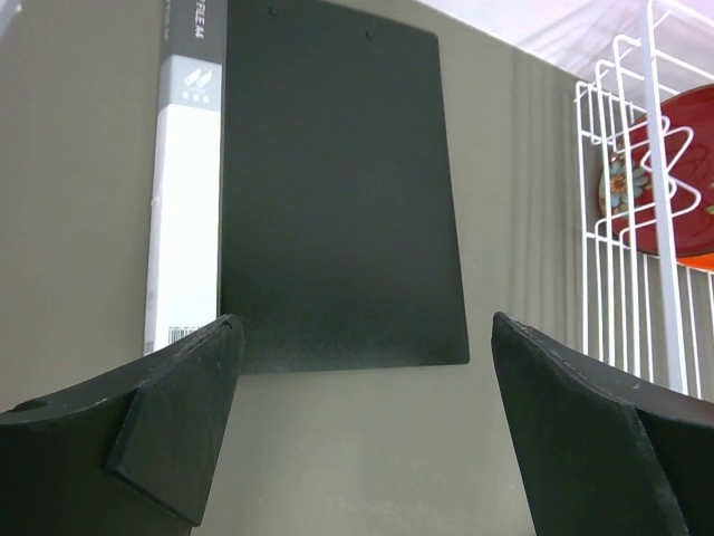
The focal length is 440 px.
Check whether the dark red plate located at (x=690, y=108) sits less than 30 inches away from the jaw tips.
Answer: yes
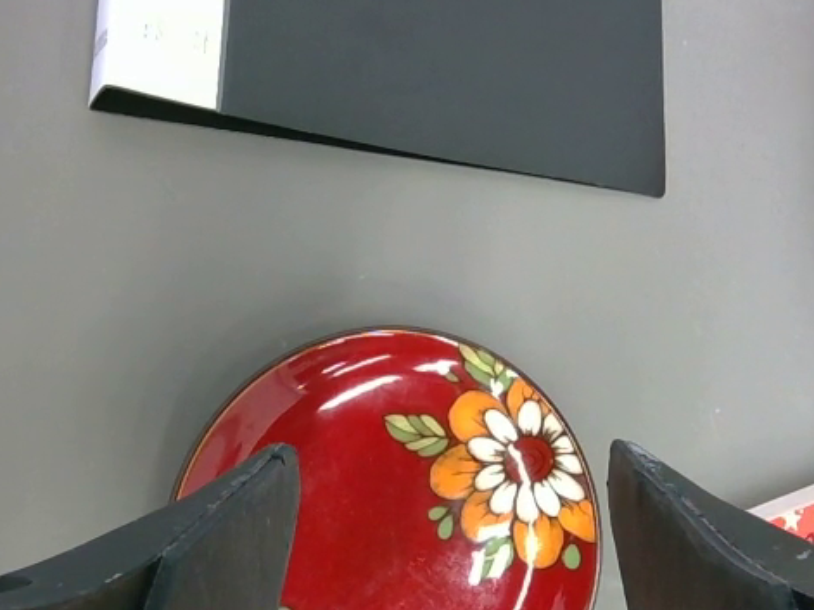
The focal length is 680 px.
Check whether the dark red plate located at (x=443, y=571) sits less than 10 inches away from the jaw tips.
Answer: yes
